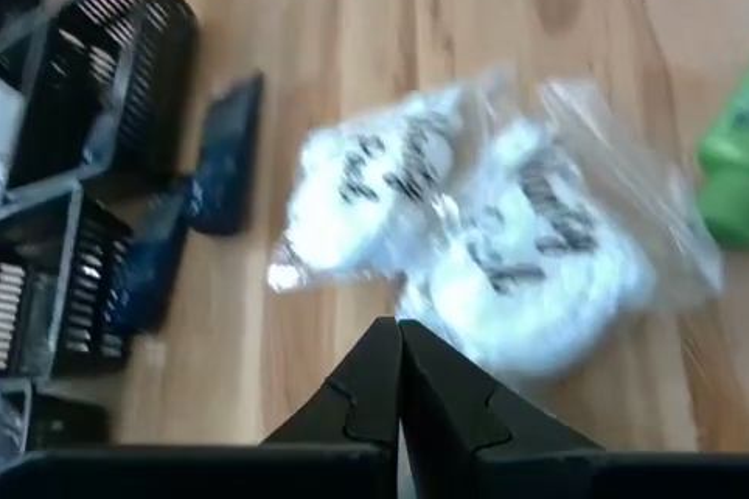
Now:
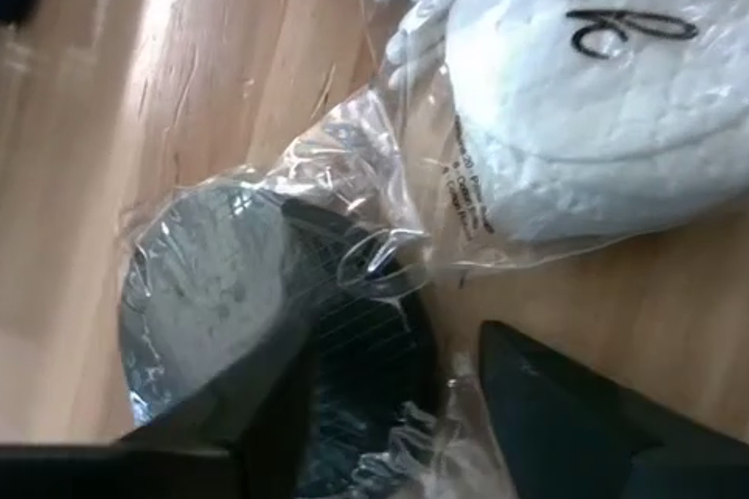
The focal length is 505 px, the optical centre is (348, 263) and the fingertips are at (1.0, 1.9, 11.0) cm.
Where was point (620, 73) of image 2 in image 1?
[518, 299]
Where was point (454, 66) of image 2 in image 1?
[441, 308]
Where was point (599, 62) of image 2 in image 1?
[508, 296]
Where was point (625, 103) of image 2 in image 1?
[525, 312]
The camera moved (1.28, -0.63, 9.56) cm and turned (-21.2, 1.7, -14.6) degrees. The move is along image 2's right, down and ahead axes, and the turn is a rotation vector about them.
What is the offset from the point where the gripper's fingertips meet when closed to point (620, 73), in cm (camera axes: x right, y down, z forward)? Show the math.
In image 1: (518, 299)
Lens distortion: small
With the camera's turn undone = (518, 299) rotated by (21.2, -1.7, 14.6) degrees = (515, 152)
Shift in x = 515 - 620 = -105 px
Pixels from centre = 515 - 348 = 167 px
Depth = (focal length × move right - pixels from centre × move ahead) / shift = (505 × 1.28 - 167 × 9.56) / (-105) = (646.4 - 1596.52) / (-105) = -950.12 / (-105) = 9.0 cm
Right of the camera = (x - centre x) × depth / focal length = (620 - 348) × 9.0 / 505 = 4.8 cm
Down from the camera = (y - centre y) × depth / focal length = (73 - 263) × 9.0 / 505 = -3.4 cm
From the fingertips = (right, down, depth) - fingertips = (4.8, -3.4, 9.0) - (1.0, 1.9, 11.0) = (3.8, -5.3, -2.0) cm
Between the fingers? no
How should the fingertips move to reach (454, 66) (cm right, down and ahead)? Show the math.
In image 1: (441, 308)
Lens distortion: small
With the camera's turn undone = (441, 308) rotated by (21.2, -1.7, 14.6) degrees = (438, 141)
Shift in y = 141 - 66 = 75 px
Pixels from centre = 141 - 263 = -122 px
Depth = (focal length × move down - pixels from centre × move ahead) / shift = (505 × (-0.63) - (-122) × 9.56) / 75 = (-318.15 - (-1166.32)) / 75 = 848.17 / 75 = 11.3 cm
Right of the camera = (x - centre x) × depth / focal length = (454 - 348) × 11.3 / 505 = 2.4 cm
Down from the camera = (y - centre y) × depth / focal length = (66 - 263) × 11.3 / 505 = -4.4 cm
From the fingertips = (right, down, depth) - fingertips = (2.4, -4.4, 11.3) - (1.0, 1.9, 11.0) = (1.4, -6.3, 0.3) cm
Between the fingers? no
